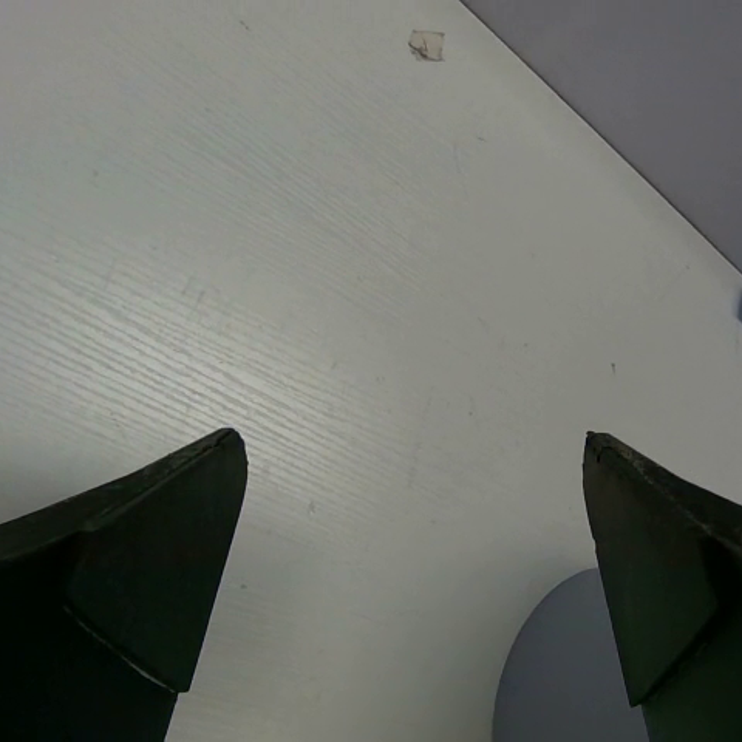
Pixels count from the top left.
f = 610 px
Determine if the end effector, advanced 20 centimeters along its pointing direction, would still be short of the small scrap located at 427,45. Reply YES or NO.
YES
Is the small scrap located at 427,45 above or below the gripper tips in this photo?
above
